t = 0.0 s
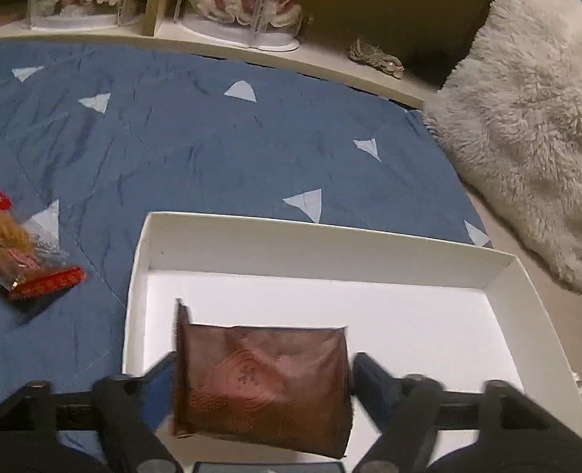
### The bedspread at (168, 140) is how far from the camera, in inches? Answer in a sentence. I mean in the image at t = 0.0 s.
The camera is 12.5 in from the bedspread at (168, 140).

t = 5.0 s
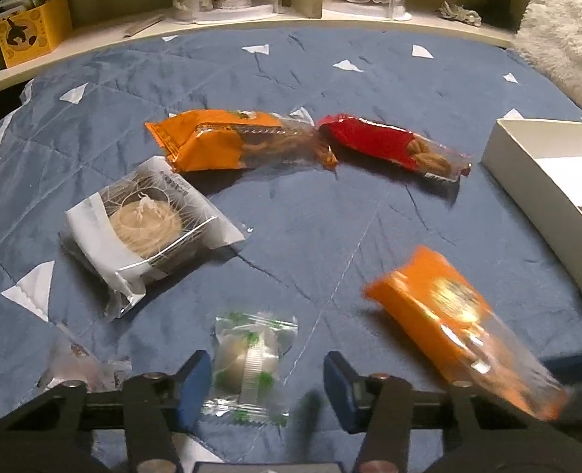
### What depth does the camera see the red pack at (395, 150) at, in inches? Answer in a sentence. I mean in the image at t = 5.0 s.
I'd estimate 11.2 in.

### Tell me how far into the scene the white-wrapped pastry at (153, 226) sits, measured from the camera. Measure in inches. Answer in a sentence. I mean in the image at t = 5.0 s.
That's 7.8 in.

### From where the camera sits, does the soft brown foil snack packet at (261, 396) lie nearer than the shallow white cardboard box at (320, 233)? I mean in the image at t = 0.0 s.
Yes.

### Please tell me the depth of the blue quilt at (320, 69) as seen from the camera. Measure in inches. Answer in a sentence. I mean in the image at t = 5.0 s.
The camera is 16.0 in from the blue quilt at (320, 69).

